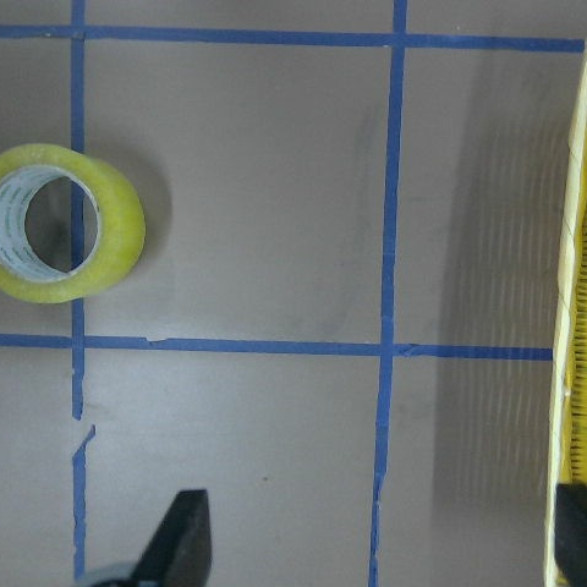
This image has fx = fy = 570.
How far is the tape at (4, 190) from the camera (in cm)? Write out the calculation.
True span ≈ 10.7 cm
Opposite edges: (54, 146), (54, 302)
Apparent span = 302 − 146 = 156 px
Depth = focal length × true span ÷ apparent span = 570 × 10.7 ÷ 156 = 39.1 cm
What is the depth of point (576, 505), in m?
0.133
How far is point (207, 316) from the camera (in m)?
0.443
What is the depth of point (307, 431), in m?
0.451
